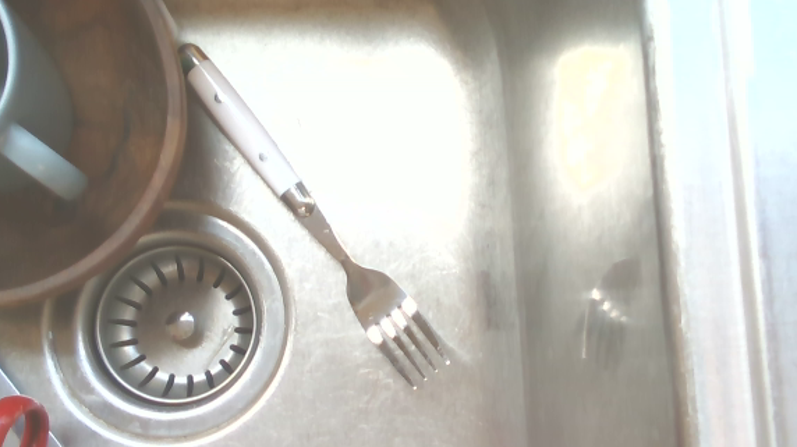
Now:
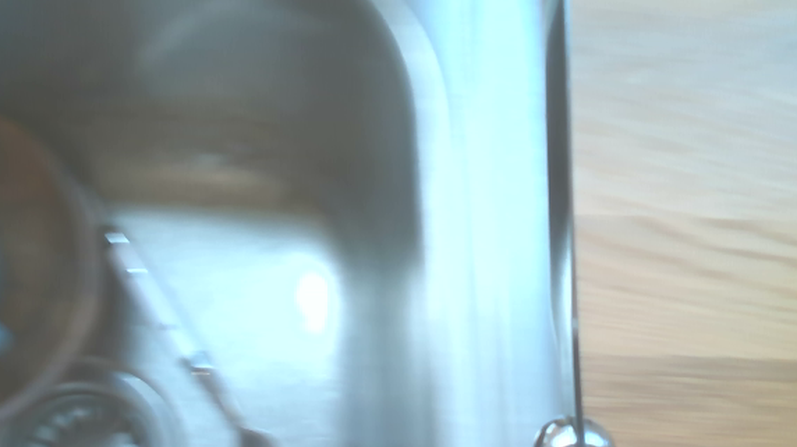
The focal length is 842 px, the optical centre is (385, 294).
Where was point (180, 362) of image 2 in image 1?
[278, 199]
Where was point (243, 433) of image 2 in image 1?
[352, 274]
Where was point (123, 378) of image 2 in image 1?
[215, 223]
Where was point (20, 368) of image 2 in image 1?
[103, 217]
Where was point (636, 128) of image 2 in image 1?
out of view
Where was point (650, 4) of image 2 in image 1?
out of view
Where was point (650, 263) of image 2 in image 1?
out of view
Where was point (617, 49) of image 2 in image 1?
out of view
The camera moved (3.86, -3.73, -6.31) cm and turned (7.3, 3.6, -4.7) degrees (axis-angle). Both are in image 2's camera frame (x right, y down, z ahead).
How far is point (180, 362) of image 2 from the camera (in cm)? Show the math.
Match in image 1: (278, 199)
Lens distortion: small
Corrected for the turn = (278, 199) rotated by (-7.3, -3.6, 4.7) degrees = (228, 296)
Disparity in y = 296 − 362 = -66 px
Pixels from centre = 296 − 294 = 2 px
Depth = (focal length × move down − pixels from centre × move ahead) / disparity = (842 × (-3.73) − 2 × (-6.31)) / (-66) = (-3140.66 − (-12.62)) / (-66) = -3128.04 / (-66) = 47.4 cm
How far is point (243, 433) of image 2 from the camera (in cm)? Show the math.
Match in image 1: (352, 274)
Lens distortion: small
Corrected for the turn = (352, 274) rotated by (-7.3, -3.6, 4.7) degrees = (296, 377)
Disparity in y = 377 − 433 = -56 px
Pixels from centre = 377 − 294 = 83 px
Depth = (focal length × move down − pixels from centre × move ahead) / disparity = (842 × (-3.73) − 83 × (-6.31)) / (-56) = (-3140.66 − (-523.73)) / (-56) = -2616.93 / (-56) = 46.7 cm
